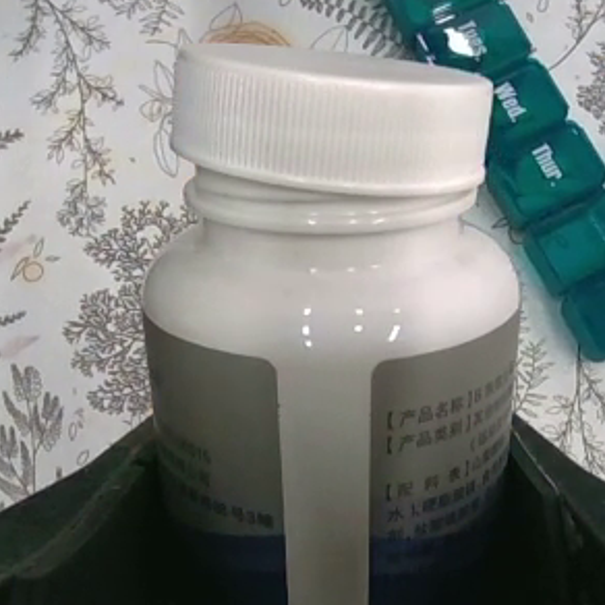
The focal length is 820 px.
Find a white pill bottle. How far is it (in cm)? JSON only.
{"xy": [332, 320], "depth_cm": 8.9}
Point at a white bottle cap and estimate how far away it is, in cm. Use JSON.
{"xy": [313, 121], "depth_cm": 8.5}
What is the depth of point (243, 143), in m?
0.087
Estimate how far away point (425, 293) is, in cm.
9.2
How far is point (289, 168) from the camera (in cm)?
8.6
